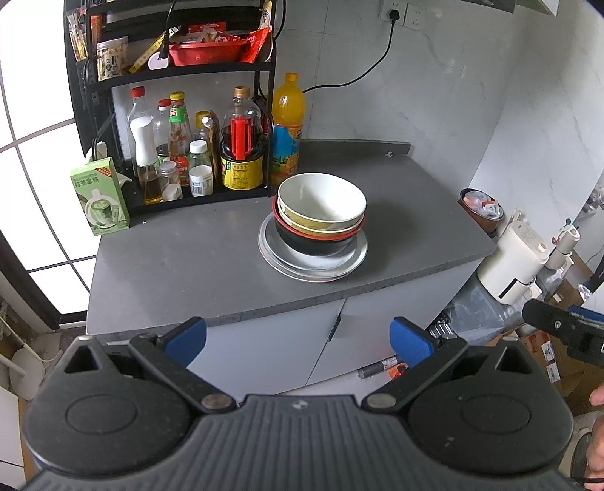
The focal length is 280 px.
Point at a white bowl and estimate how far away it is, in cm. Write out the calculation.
Location: (319, 201)
Edges: (280, 201), (365, 201)
Size in pixels = 365 - 280 = 85 px
True size ~ 15.3 cm
Distance = focal length * true size / size in pixels = 280 * 15.3 / 85 = 50.4 cm
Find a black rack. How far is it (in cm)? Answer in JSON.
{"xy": [93, 108], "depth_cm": 41.5}
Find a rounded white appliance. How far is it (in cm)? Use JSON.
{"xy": [508, 271], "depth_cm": 77.8}
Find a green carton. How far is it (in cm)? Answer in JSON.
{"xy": [95, 181], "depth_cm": 43.2}
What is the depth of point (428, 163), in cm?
107.7
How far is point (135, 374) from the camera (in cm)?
7.7
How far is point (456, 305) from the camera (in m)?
0.950
